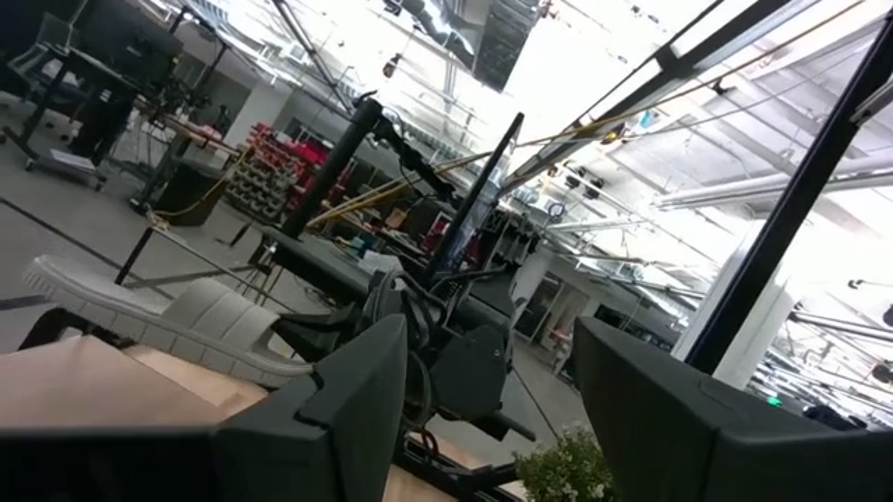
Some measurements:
Am I, at my fingertips, closer than 50 centimeters to the light grey slide? True or false?
Answer:
true
